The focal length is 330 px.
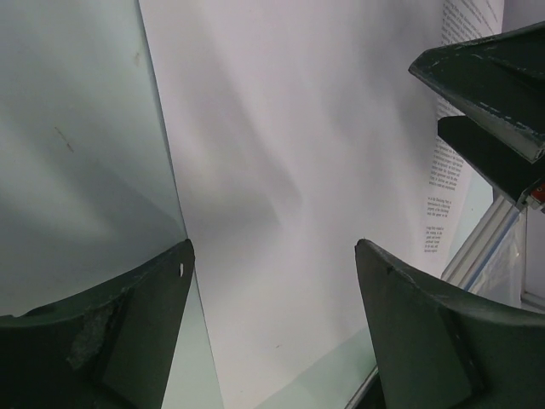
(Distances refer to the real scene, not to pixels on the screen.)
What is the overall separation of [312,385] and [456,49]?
22.9cm

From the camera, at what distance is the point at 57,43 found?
0.338 feet

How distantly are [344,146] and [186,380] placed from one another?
0.506 ft

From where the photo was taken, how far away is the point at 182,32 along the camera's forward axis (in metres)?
0.125

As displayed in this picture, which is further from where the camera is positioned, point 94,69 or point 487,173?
point 487,173

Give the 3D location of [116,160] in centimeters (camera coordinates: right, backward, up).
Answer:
(-5.9, -12.2, 1.7)

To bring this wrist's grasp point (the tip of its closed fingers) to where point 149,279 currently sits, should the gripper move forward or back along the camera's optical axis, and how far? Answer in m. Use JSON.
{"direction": "back", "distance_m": 0.048}

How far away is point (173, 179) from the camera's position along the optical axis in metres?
0.137

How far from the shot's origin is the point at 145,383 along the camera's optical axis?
0.098 m

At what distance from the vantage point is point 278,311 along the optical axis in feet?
0.649

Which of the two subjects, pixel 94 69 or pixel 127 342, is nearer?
pixel 127 342

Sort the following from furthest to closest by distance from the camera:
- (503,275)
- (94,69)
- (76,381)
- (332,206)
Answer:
(503,275) > (332,206) > (94,69) > (76,381)

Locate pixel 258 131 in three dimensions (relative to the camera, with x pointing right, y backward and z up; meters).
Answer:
(-0.008, -0.157, 0.036)

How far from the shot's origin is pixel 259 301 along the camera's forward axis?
18.6 cm

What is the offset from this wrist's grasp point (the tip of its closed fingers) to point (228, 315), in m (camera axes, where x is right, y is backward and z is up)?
(-0.023, -0.025, -0.039)

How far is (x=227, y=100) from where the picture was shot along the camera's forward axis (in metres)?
0.144

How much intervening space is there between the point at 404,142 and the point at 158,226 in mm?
179

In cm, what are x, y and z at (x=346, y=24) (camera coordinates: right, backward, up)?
(3.7, -17.5, 9.7)

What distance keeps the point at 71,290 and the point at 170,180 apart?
5.5cm

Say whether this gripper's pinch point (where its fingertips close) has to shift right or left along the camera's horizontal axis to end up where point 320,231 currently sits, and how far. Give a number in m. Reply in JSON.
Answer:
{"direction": "right", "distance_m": 0.029}

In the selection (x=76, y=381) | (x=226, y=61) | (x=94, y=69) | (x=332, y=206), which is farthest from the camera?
(x=332, y=206)

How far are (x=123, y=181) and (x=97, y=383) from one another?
74 mm

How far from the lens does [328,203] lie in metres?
0.201

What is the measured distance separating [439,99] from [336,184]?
0.120m

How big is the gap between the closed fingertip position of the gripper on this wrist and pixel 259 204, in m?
0.028

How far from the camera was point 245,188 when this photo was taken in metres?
0.161
